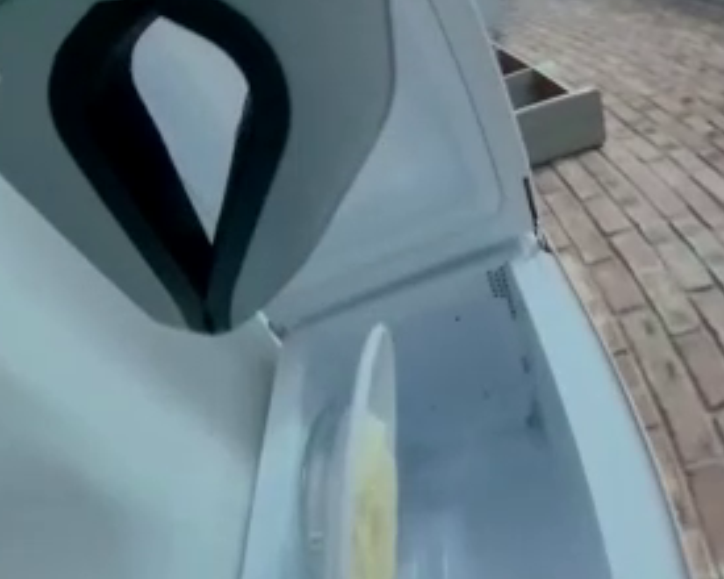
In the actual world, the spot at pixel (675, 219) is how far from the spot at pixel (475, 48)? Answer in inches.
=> About 23.7 in, straight-line.
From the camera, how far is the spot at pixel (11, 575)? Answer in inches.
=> Roughly 3.9 in from the viewpoint.
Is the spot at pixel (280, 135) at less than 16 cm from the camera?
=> yes
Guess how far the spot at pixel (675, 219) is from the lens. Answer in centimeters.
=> It's 60.1 cm away.
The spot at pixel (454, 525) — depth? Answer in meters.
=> 0.396 m from the camera.
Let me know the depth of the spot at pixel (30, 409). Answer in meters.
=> Looks like 0.144 m.
